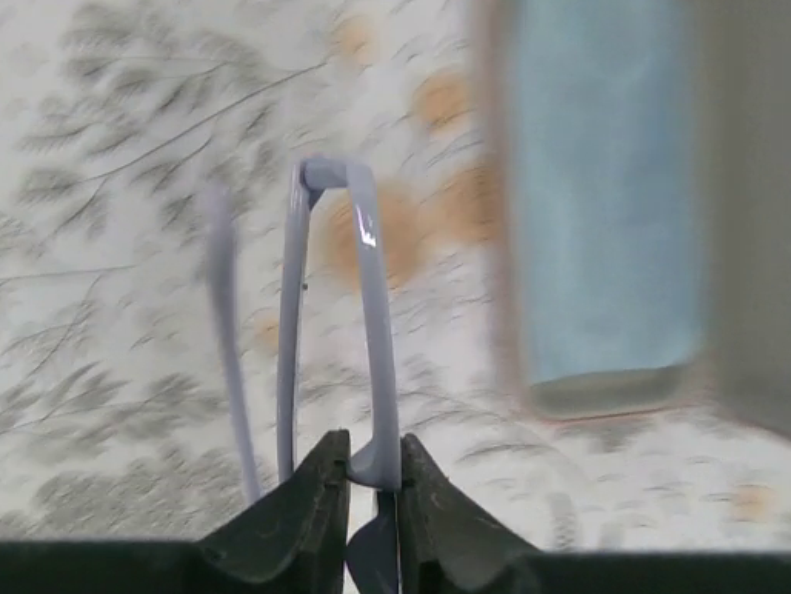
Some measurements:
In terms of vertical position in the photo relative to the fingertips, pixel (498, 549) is further down.
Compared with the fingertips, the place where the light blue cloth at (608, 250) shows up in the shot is higher.
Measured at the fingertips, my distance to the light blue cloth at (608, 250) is 0.13 m.
